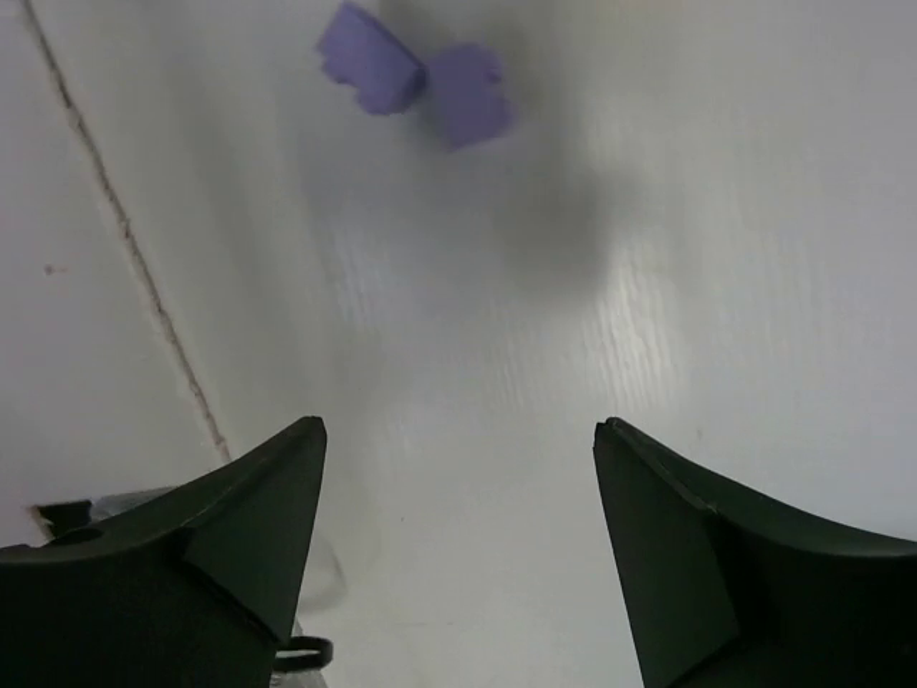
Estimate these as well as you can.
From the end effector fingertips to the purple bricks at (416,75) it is 127 mm.
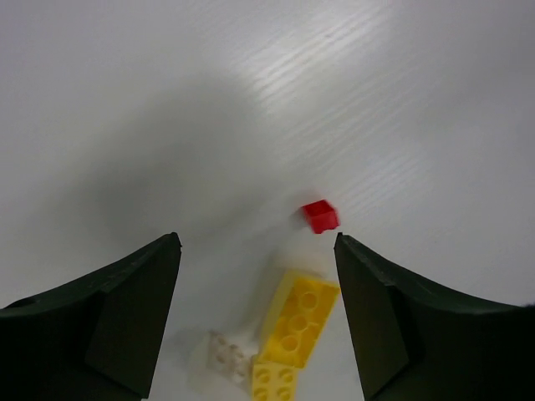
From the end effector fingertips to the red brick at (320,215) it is 49 mm.
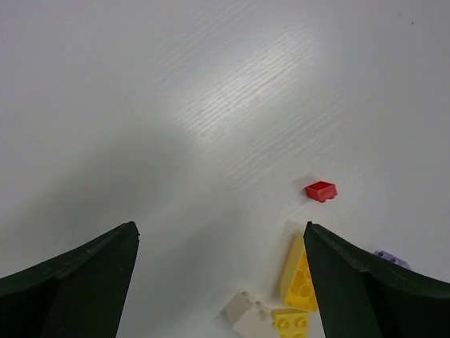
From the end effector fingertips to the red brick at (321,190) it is 122 mm.
